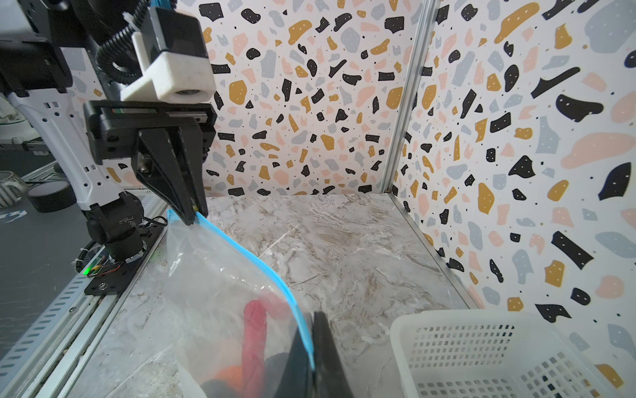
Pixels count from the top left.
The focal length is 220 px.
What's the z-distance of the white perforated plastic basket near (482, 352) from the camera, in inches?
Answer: 14
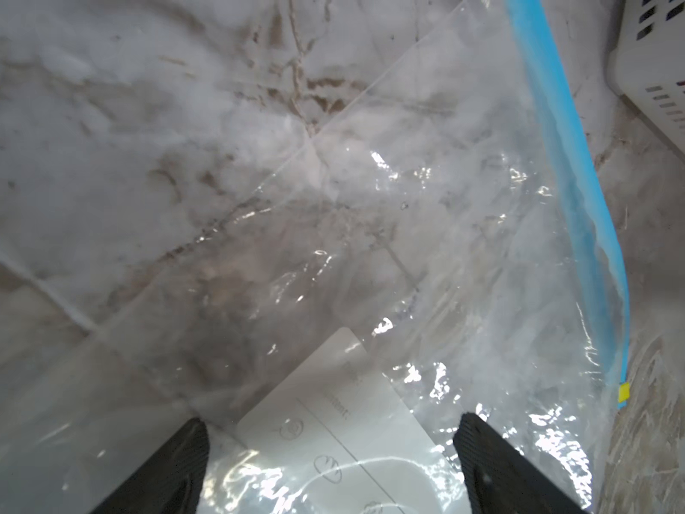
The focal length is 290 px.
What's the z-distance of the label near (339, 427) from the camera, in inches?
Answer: 5
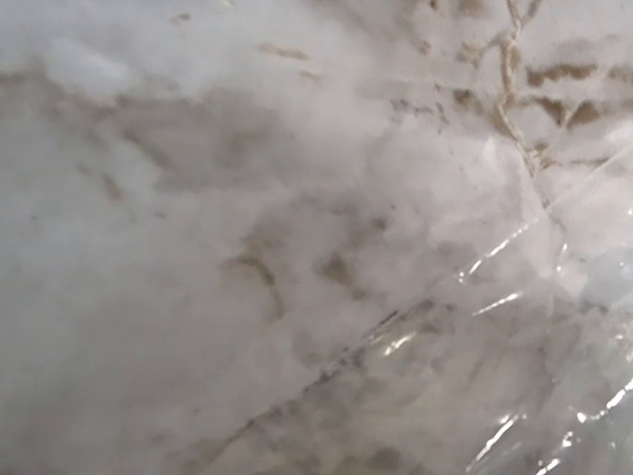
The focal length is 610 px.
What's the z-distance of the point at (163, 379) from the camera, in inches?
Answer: 4
